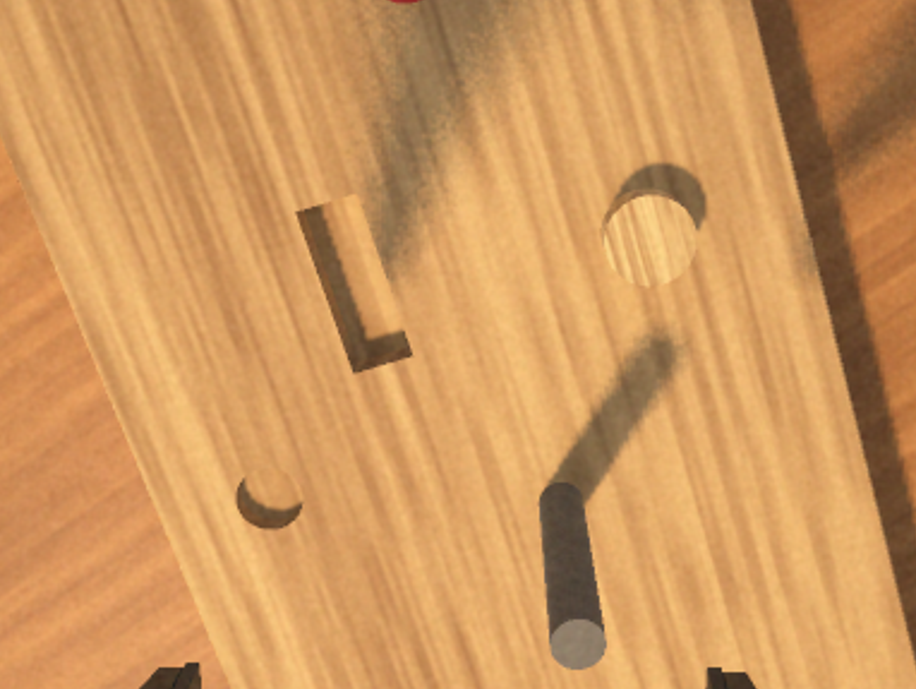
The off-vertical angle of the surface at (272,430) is 90 deg.
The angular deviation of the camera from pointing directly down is 18 deg.
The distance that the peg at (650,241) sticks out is 0.7 cm.
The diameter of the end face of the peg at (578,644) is 0.9 cm.
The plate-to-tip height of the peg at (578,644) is 4.8 cm.
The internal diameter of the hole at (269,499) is 1.3 cm.
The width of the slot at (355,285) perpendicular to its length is 1.2 cm.
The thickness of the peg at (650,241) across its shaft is 1.6 cm.
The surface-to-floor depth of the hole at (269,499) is 0.4 cm.
